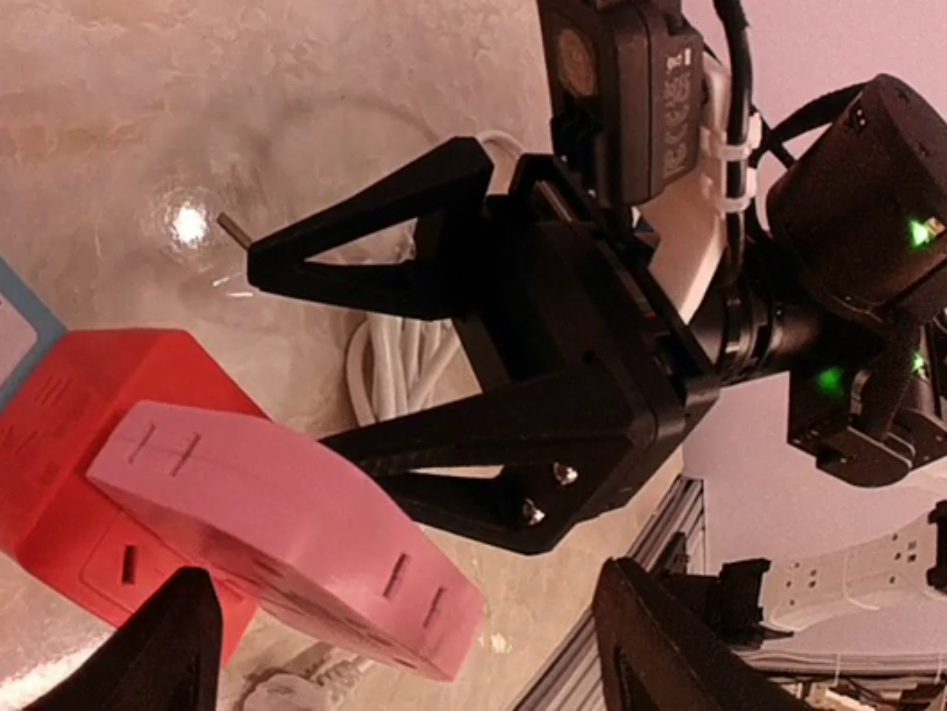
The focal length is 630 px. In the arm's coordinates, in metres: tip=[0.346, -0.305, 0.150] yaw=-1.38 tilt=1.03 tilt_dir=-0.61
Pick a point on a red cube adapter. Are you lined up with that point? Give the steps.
Red cube adapter: at (20, 486)
Where the gripper would land, going straight down: (79, 492)
Gap right in the picture ≈ -0.041 m
Gap up in the picture ≈ 0.013 m
Picture right, in the arm's axes = (cos(yaw), sin(yaw)) = (cos(-1.38), sin(-1.38)) = (0.190, -0.982)
Picture up, in the arm's axes = (-sin(yaw), cos(yaw)) = (0.982, 0.190)
Move = gap right * picture right + gap up * picture up = -0.041 * (0.190, -0.982) + 0.013 * (0.982, 0.190) = (0.005, 0.043) m
Target = tip + move = (0.346, -0.305) + (0.005, 0.043) = (0.351, -0.262) m
Length of the move = sqrt(0.005^2 + 0.043^2) = 0.043 m
Lined up (within 0.02 m)? 0.043 >= 0.02, so no
